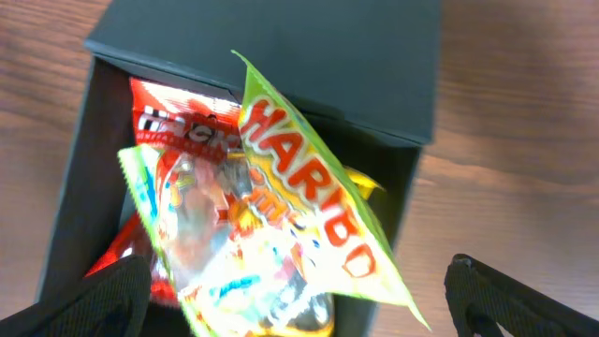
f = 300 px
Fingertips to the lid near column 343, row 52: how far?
Approx. 13.9 cm
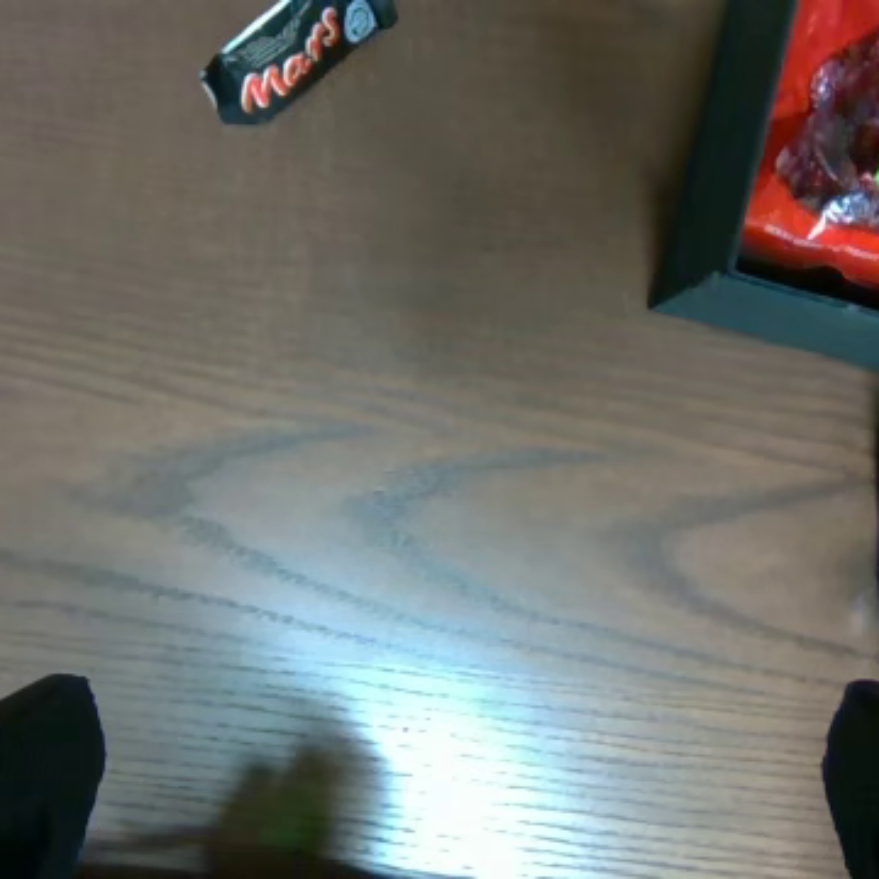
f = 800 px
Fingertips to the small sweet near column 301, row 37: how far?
Approx. 28.6 cm
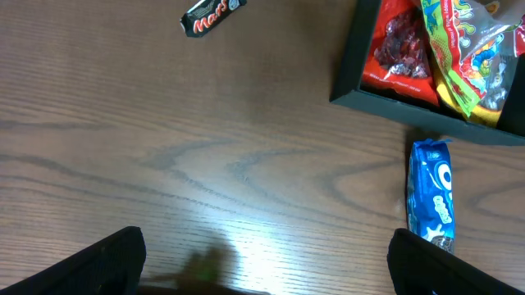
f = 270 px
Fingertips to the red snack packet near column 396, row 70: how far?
Approx. 27.2 cm
